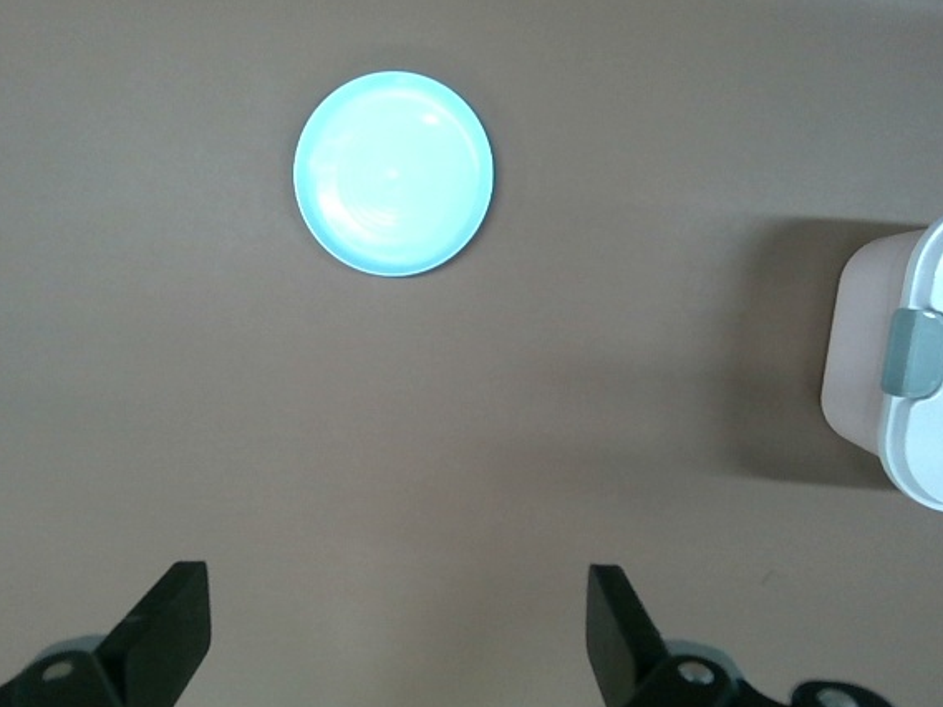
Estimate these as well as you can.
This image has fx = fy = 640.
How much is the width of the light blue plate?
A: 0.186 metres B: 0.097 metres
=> A
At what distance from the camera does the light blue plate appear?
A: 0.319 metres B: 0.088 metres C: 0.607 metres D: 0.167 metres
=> C
